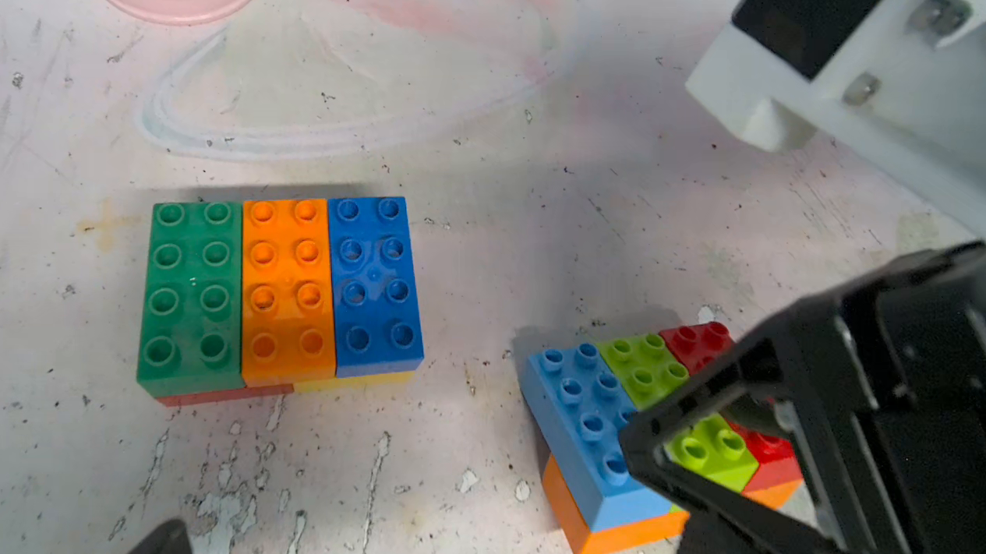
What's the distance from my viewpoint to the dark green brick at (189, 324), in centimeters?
18.2 cm

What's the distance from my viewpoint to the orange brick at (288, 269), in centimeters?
19.7 cm

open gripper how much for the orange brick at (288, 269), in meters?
0.031 m

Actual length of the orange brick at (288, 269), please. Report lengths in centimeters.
6.5 cm

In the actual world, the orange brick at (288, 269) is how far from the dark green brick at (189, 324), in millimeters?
37 mm

